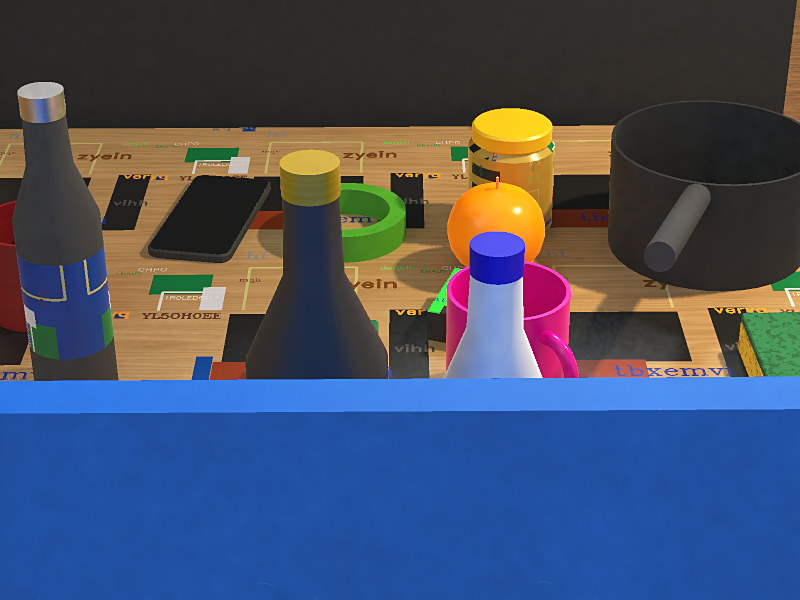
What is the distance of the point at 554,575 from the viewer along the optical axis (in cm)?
56.7

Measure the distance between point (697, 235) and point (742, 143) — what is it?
6.46 inches

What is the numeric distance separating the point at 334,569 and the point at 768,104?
1142 millimetres

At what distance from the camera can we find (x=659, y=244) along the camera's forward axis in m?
1.10

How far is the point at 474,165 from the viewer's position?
1.35 metres

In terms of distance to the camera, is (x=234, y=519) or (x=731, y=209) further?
(x=731, y=209)

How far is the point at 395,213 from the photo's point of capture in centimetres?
136.7

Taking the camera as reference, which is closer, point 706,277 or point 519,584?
point 519,584

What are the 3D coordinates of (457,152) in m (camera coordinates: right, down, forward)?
(0.055, -0.140, 1.531)

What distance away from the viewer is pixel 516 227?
1276 millimetres

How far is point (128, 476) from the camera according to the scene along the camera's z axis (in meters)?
0.55

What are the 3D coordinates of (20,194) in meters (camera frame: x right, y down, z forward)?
(-0.257, -0.072, 1.094)

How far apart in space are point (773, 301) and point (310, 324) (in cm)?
57.4

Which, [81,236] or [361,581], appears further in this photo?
[81,236]

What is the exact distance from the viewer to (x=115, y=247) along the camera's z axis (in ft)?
4.49

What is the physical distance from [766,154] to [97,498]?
957 millimetres

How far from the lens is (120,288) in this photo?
1.31 m
